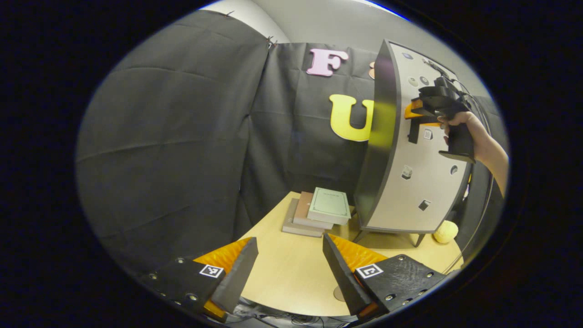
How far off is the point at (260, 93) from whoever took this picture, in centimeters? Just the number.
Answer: 88.0
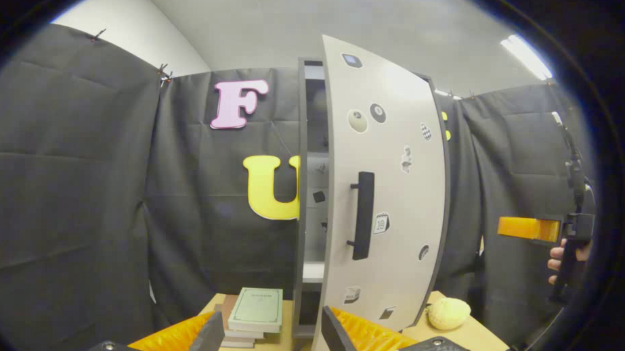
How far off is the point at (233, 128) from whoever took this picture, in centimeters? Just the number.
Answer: 99.8
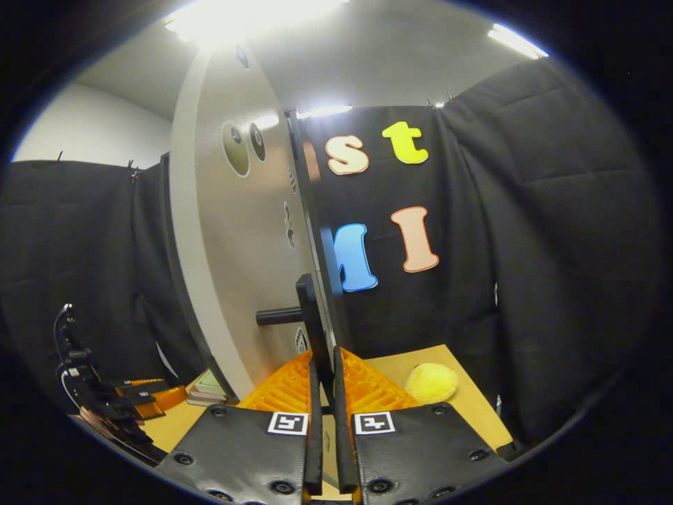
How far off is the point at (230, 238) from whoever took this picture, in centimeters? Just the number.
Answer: 10.5
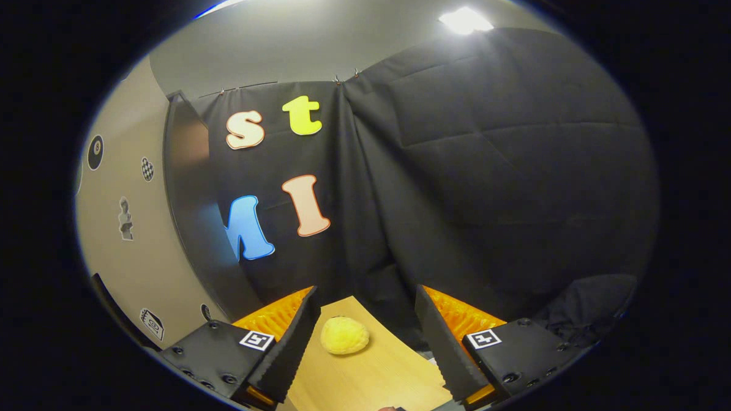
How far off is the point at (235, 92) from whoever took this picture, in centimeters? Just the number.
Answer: 66.2
